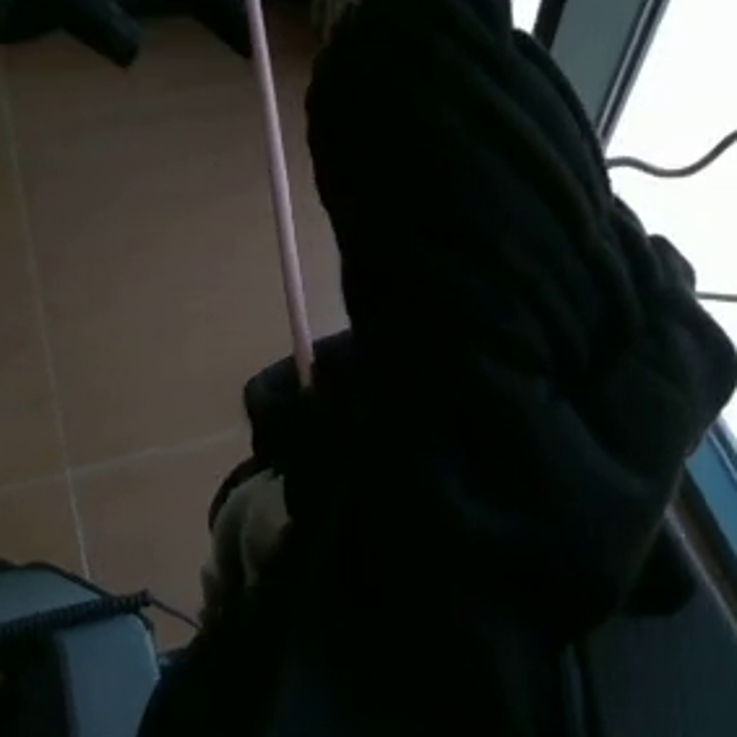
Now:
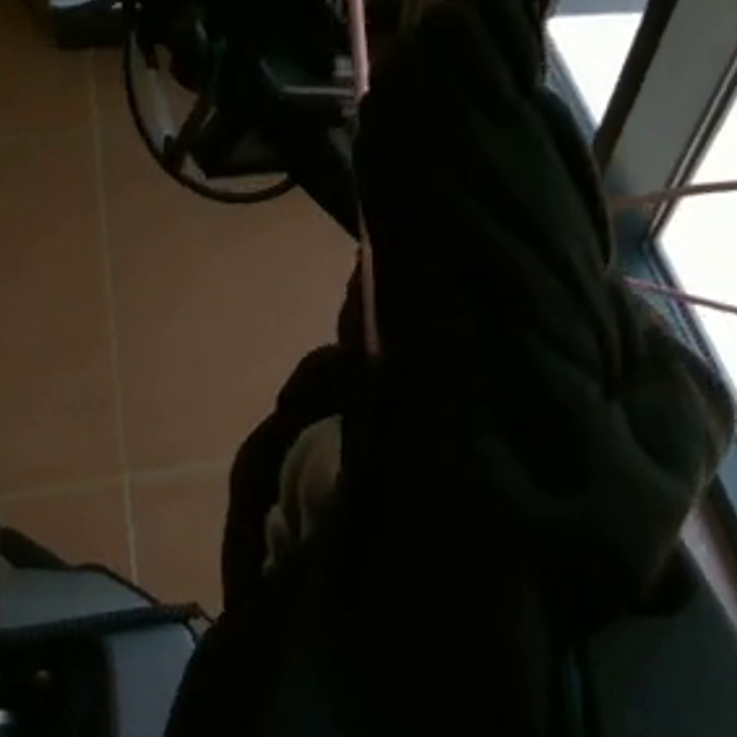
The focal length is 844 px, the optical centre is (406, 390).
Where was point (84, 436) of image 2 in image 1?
[28, 432]
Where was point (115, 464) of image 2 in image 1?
[62, 458]
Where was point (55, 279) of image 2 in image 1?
out of view
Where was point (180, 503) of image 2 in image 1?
[132, 492]
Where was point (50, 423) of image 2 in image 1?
out of view
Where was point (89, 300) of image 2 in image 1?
[23, 293]
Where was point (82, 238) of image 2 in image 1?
[10, 229]
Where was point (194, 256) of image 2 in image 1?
[127, 240]
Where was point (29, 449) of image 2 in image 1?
out of view
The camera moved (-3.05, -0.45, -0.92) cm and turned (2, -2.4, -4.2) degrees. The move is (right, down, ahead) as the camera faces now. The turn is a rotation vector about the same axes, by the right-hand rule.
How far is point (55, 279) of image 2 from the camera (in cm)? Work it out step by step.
Match in image 1: out of view, so can't triangulate
Depth by eye ≈ 166.1 cm
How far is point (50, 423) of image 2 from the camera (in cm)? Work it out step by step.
Match in image 1: out of view, so can't triangulate
Depth by eye ≈ 151.1 cm
